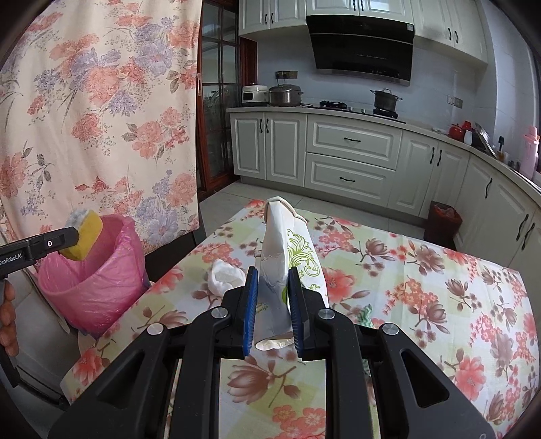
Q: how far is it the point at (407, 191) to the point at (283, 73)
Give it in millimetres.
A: 1691 mm
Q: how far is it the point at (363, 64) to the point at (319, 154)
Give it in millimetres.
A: 997 mm
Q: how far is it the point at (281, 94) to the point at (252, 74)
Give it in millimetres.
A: 723 mm
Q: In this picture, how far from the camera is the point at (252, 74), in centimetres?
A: 190.1 cm
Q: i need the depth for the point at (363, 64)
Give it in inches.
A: 51.7 in
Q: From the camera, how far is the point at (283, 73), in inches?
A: 70.7 in
